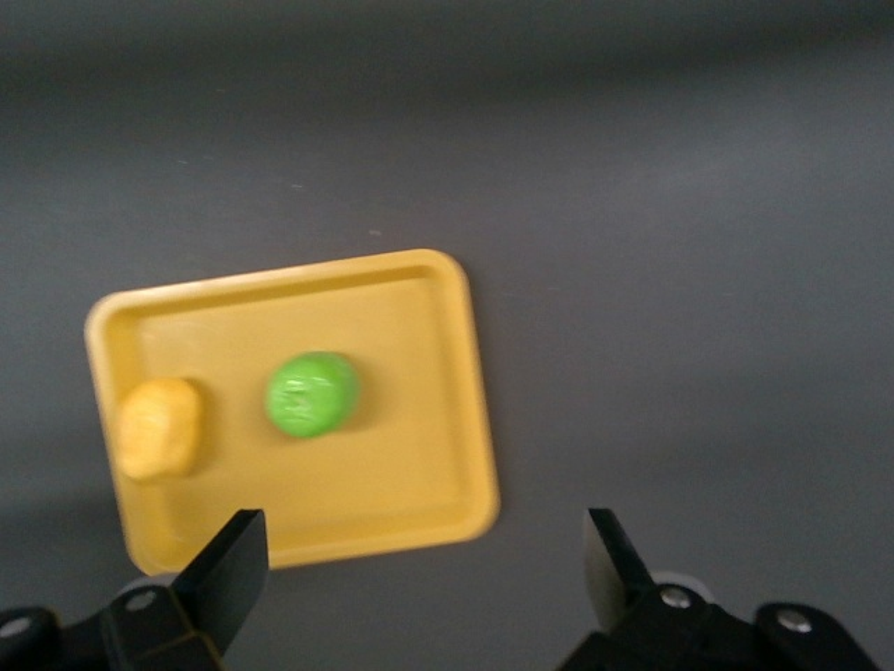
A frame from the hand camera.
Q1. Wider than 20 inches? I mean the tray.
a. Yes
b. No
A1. b. No

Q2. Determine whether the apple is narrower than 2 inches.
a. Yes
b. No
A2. b. No

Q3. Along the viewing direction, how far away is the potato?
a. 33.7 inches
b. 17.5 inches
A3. b. 17.5 inches

